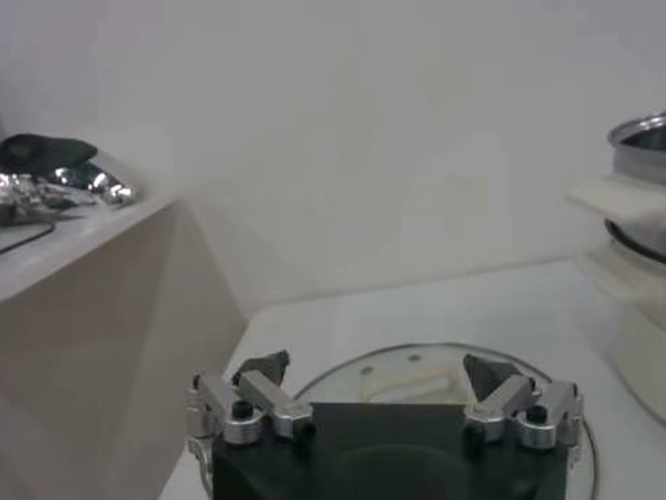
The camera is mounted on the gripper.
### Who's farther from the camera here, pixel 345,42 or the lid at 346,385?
Pixel 345,42.

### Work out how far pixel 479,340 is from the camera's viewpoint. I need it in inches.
19.6 in.

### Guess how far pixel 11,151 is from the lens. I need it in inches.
23.3 in.

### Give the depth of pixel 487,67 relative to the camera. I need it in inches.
22.3 in.

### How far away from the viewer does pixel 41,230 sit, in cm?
52.8 cm.

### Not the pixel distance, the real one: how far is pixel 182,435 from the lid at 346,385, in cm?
49.9 cm.

